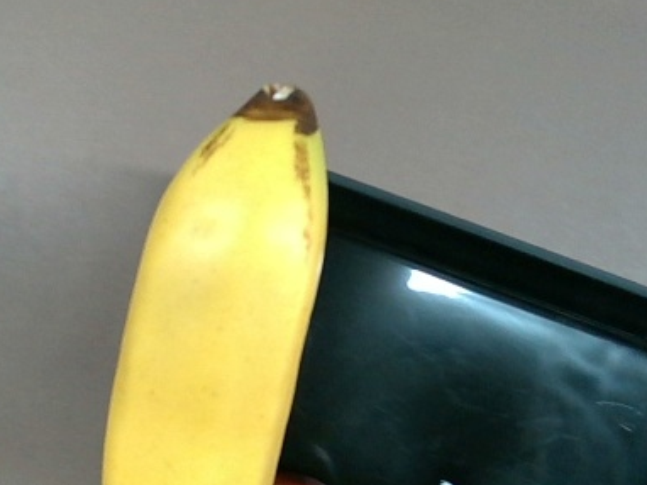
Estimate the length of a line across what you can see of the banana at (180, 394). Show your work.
Actual size ≈ 3.7 cm
Opposite edges: (114, 385), (290, 410)
Size in the image = √((290 − 114)² + (410 − 385)²) = 178 px
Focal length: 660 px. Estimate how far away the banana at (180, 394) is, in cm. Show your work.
Distance = focal length × actual size ÷ size in the image = 660 × 3.7 ÷ 178 = 13.7 cm
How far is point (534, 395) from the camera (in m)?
0.342
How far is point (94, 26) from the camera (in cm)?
33.5
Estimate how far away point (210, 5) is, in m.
0.331
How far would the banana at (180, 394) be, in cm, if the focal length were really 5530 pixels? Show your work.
Distance = focal length × actual size ÷ size in the image = 5530 × 3.7 ÷ 178 = 114.9 cm
